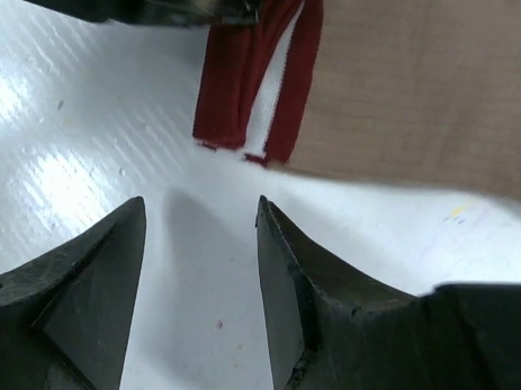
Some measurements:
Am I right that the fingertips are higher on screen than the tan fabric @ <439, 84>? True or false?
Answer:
False.
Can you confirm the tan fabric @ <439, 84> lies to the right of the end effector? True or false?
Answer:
True.
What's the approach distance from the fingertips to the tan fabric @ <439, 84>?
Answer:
Roughly 0.056 m.
